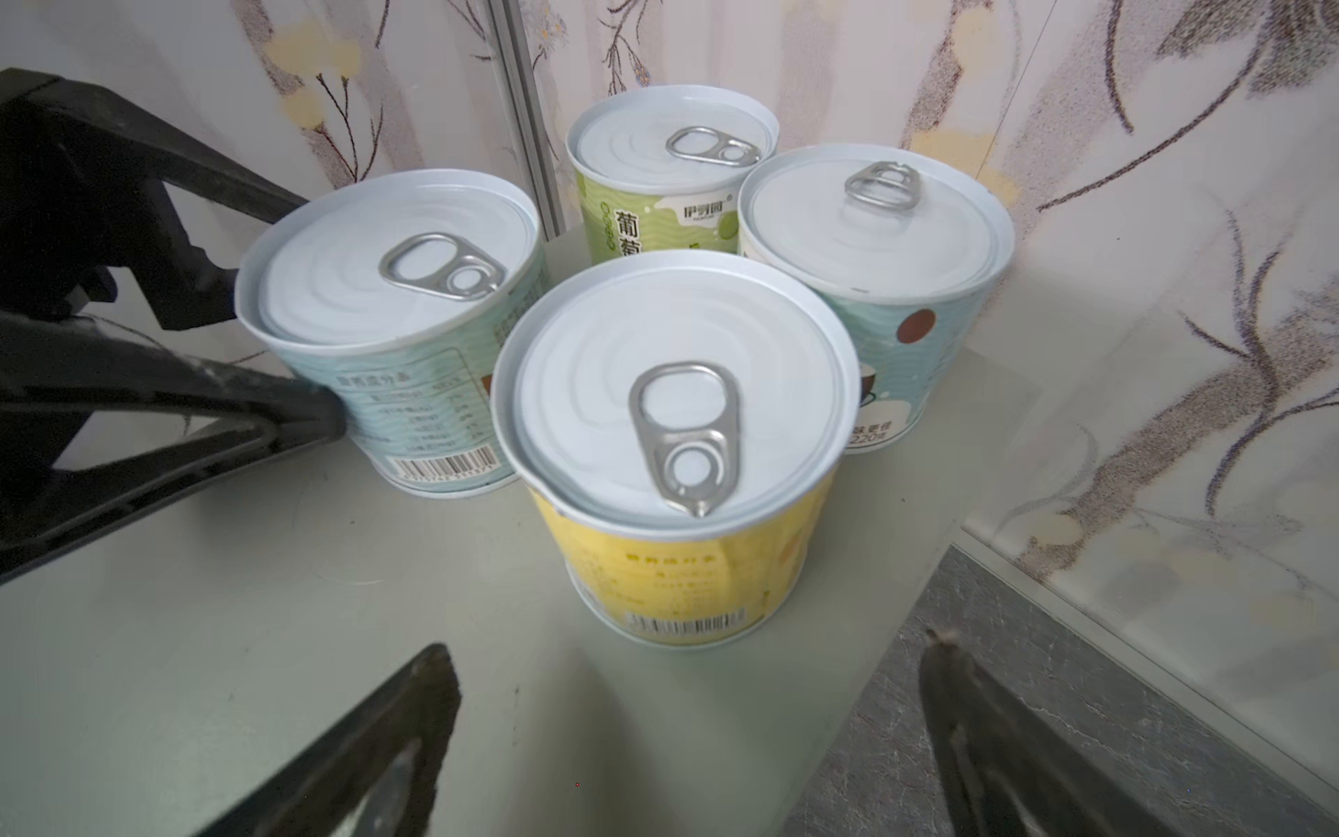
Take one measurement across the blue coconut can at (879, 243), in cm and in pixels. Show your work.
Real size ~ 7.9 cm
Edges: (828, 145), (946, 369)
Apparent size = sqrt((946 - 828)**2 + (369 - 145)**2) = 253 px
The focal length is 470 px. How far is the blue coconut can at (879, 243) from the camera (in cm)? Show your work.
Depth = focal length * real size / apparent size = 470 * 7.9 / 253 = 14.7 cm
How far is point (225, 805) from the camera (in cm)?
10.6
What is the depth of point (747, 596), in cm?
10.6
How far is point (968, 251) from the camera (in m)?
0.125
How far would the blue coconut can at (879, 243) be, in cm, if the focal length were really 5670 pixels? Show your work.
Depth = focal length * real size / apparent size = 5670 * 7.9 / 253 = 177.0 cm
